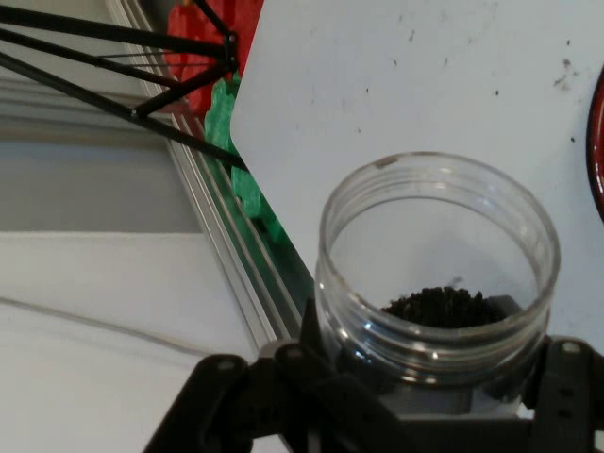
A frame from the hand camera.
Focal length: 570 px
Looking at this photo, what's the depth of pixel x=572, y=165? It's 33.5 cm away.
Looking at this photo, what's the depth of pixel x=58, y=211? It's 82.3 cm away.
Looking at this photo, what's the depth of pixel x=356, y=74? It's 51.8 cm away.
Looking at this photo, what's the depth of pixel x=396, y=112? It's 46.9 cm away.
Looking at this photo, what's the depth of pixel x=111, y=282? It's 74.7 cm away.
